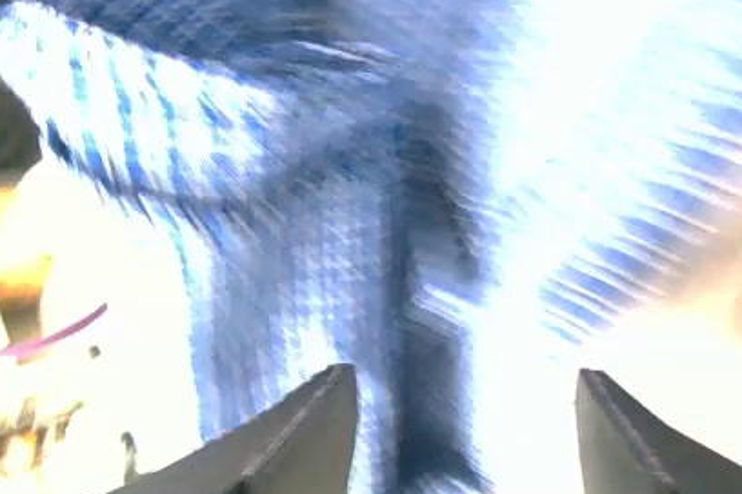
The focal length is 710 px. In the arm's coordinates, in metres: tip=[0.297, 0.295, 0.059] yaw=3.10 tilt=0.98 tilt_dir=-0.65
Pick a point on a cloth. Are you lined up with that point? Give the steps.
Cloth: pixel (433, 111)
Going straight down, the gripper lands at: (597, 331)
Offset right in the picture ~ -0.042 m
Offset up in the picture ~ 0.049 m
Picture right, in the arm's axes = (cos(yaw), sin(yaw)) = (cos(3.10), sin(3.10)) = (-0.999, 0.042)
Picture up, in the arm's axes = (-sin(yaw), cos(yaw)) = (-0.042, -0.999)
Move = offset right * picture right + offset up * picture up = -0.042 * (-0.999, 0.042) + 0.049 * (-0.042, -0.999) = (0.040, -0.051) m
Goal = tip + move = (0.297, 0.295) + (0.040, -0.051) = (0.337, 0.244) m
Length of the move = sqrt(0.040**2 + (-0.051)**2) = 0.065 m
Lined up (within 0.02 m)? 0.065 >= 0.02, so no
